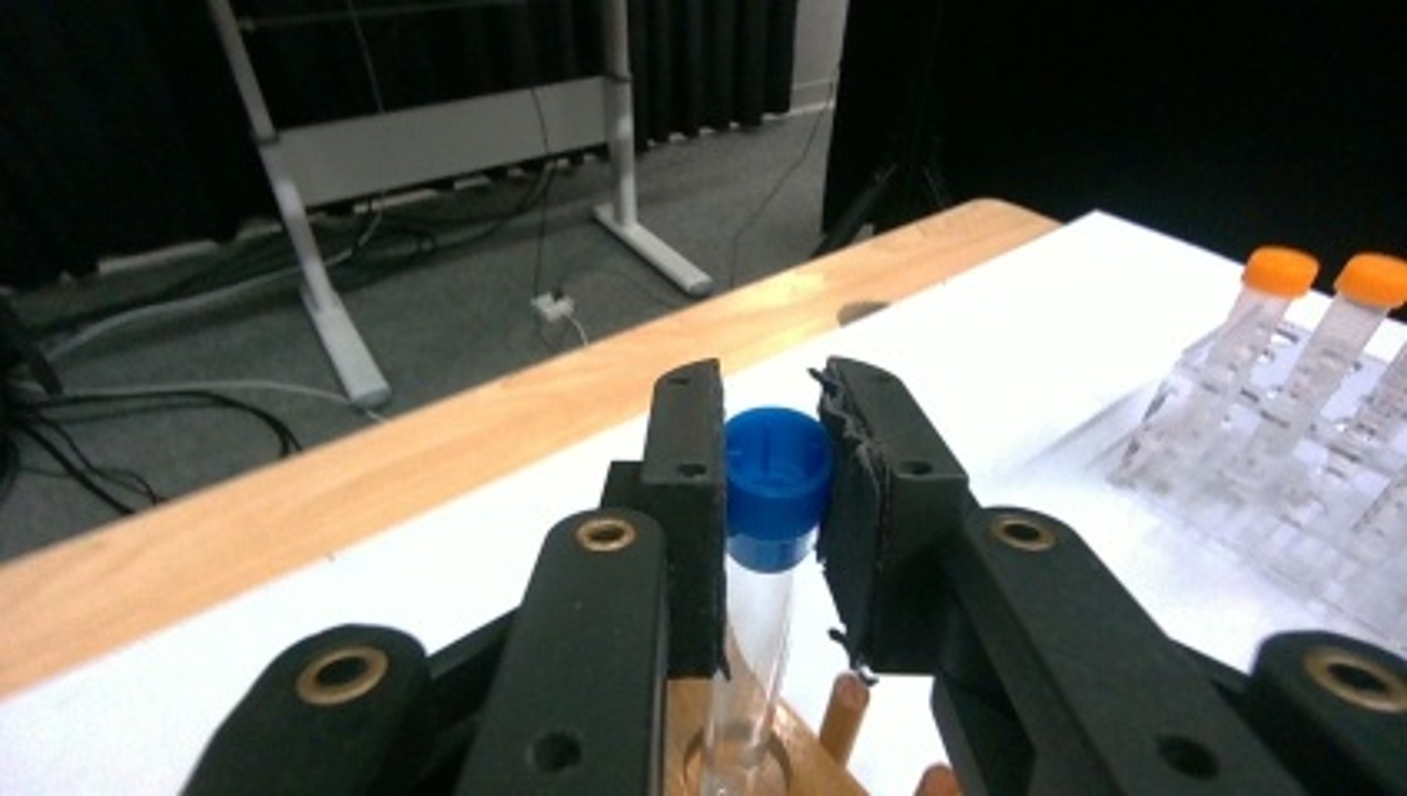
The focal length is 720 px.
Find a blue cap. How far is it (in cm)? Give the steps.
Location: (778, 442)
Edges: (777, 408), (781, 568)
Size in pixels = √((781 - 777)² + (568 - 408)²) = 160 px
Actual size ≈ 2.1 cm
Distance from the camera = focal length · actual size / size in pixels = 720 · 2.1 / 160 = 9.4 cm
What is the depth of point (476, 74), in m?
1.871
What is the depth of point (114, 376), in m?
1.390
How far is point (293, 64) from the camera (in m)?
1.603
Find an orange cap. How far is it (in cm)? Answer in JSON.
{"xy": [1282, 270], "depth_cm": 26.1}
